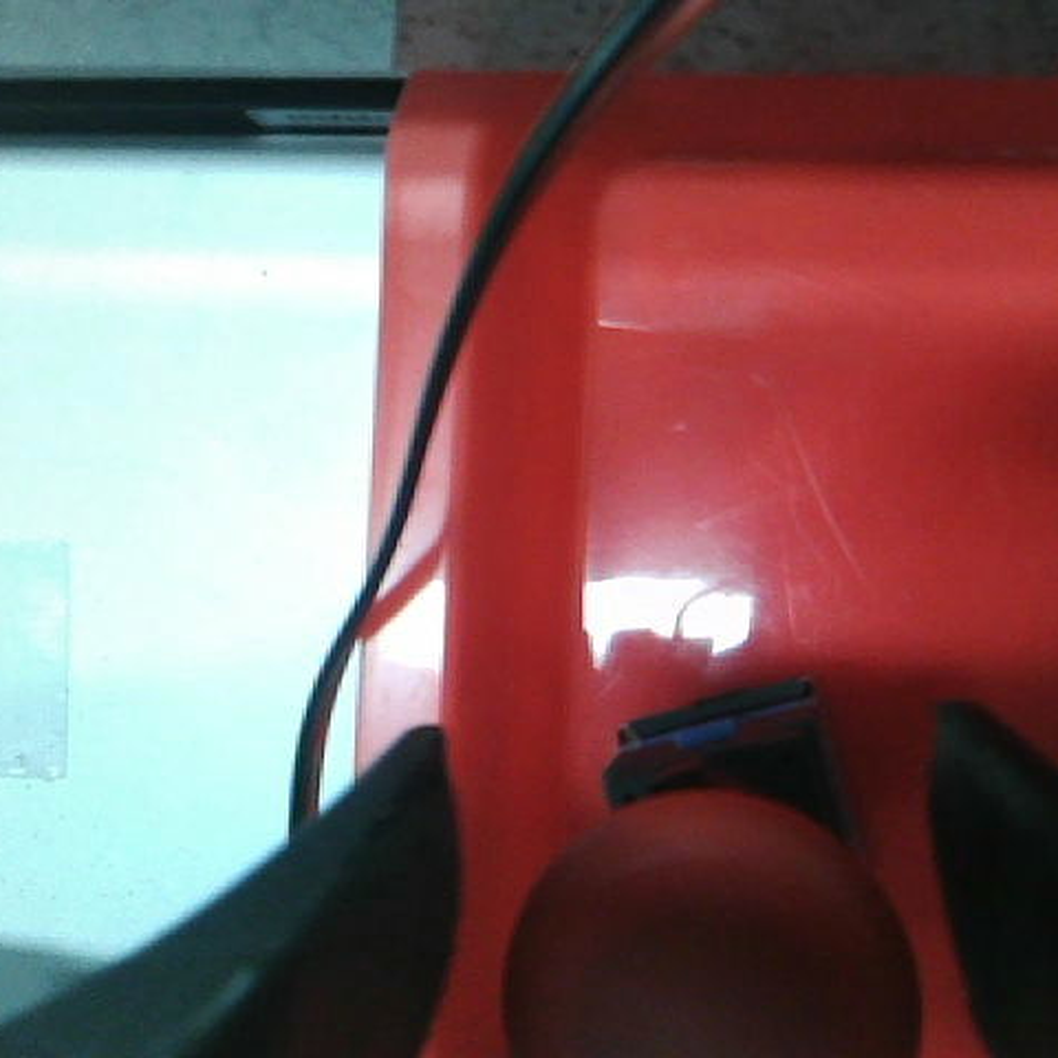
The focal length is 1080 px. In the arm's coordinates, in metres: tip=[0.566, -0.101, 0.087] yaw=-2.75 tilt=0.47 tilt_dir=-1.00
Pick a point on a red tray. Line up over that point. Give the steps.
Red tray: at (913, 395)
Where the gripper would land: (710, 801)
Offset right in the image ≈ 0.030 m
Offset up in the image ≈ 0.054 m
Image right, in the arm's axes = (cos(yaw), sin(yaw)) = (cos(-2.75), sin(-2.75)) = (-0.924, -0.382)
Image up, in the arm's axes = (-sin(yaw), cos(yaw)) = (0.382, -0.924)
Move = offset right · image right + offset up · image up = 0.030 · (-0.924, -0.382) + 0.054 · (0.382, -0.924) = (-0.007, -0.061) m
Goal = tip + move = (0.566, -0.101) + (-0.007, -0.061) = (0.559, -0.162) m
Distance to move = √((-0.007)² + (-0.061)²) = 0.061 m
Lined up before moving (within 0.02 m)? 0.061 ≥ 0.02, so no
